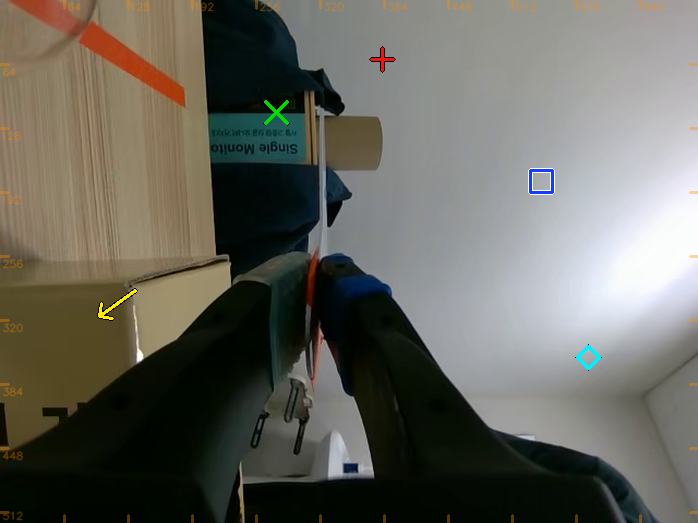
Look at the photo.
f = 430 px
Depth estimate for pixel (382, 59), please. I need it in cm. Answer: 95.4 centimeters.
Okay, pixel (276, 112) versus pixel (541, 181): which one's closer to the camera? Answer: Pixel (276, 112).
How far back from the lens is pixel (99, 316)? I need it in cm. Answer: 13.5 centimeters.
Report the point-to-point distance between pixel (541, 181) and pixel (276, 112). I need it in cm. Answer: 91.7 centimeters.
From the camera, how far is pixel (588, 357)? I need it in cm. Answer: 209.1 centimeters.
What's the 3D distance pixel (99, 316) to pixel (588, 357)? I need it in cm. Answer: 235.9 centimeters.
